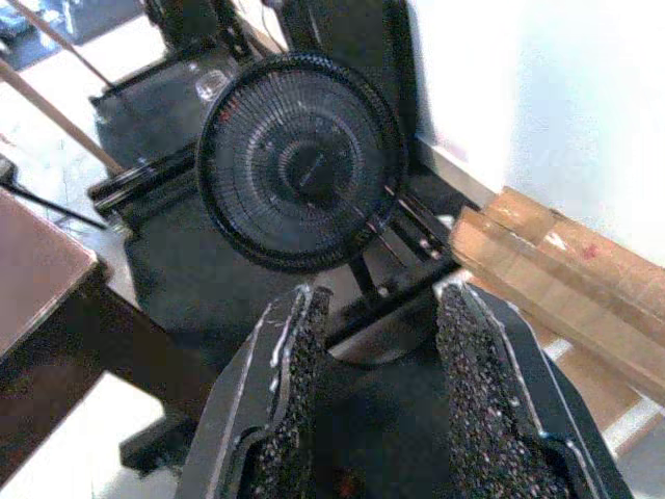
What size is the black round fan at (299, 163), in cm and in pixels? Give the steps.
Real size ≈ 32.0 cm
Edges: (226, 237), (373, 90)
Size in pixels = √((373 − 226)² + (237 − 90)²) = 208 px
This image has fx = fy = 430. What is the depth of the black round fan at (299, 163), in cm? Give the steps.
Depth = focal length × real size ÷ size in pixels = 430 × 32.0 ÷ 208 = 66.2 cm
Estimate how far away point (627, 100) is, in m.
0.59
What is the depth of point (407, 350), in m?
0.90
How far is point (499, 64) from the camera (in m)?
0.77
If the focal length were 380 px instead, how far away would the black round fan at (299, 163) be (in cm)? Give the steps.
Depth = focal length × real size ÷ size in pixels = 380 × 32.0 ÷ 208 = 58.5 cm
